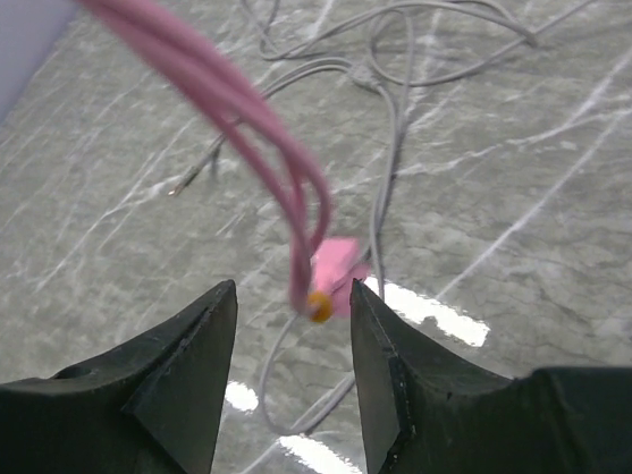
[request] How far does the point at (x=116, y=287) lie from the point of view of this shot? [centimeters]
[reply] 39.1 cm.
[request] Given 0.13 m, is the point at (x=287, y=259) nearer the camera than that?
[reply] No.
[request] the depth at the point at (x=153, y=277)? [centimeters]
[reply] 37.4 cm.
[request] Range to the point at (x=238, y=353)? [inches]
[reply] 12.2 in.
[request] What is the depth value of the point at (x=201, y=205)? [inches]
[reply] 15.0 in.
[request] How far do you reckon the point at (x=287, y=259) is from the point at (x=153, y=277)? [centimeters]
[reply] 13.0 cm.
